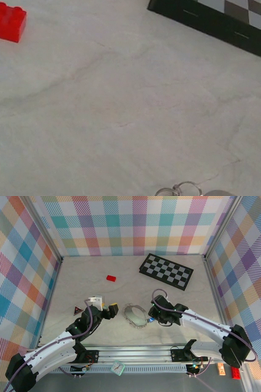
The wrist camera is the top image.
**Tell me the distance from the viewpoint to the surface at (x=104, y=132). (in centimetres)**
31.0 centimetres, roughly.

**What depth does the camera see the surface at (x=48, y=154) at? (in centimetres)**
That's 27.7 centimetres.

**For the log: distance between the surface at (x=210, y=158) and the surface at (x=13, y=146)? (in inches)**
7.2 inches

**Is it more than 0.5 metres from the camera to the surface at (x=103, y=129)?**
No

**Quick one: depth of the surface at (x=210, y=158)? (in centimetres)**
32.6 centimetres from the camera.

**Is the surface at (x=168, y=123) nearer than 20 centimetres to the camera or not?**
No

